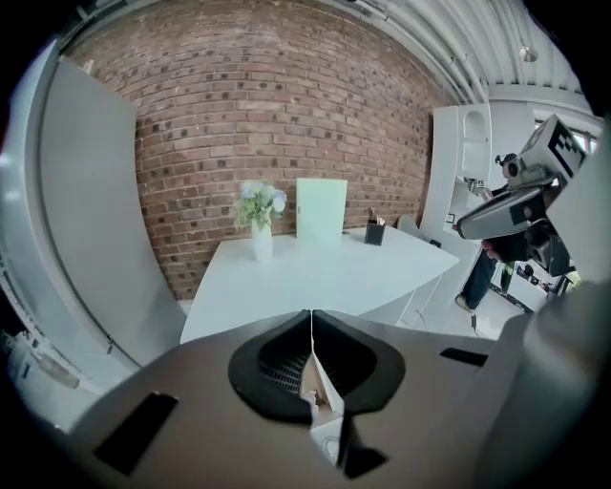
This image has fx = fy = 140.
Next: point 338,201 or point 332,259, which is closer to the camera?
point 332,259
How much farther off is point 421,141 than point 257,178? I need it in inches.
10.9
What's the depth of point 428,287 in this frame? I need it in inches.
28.4
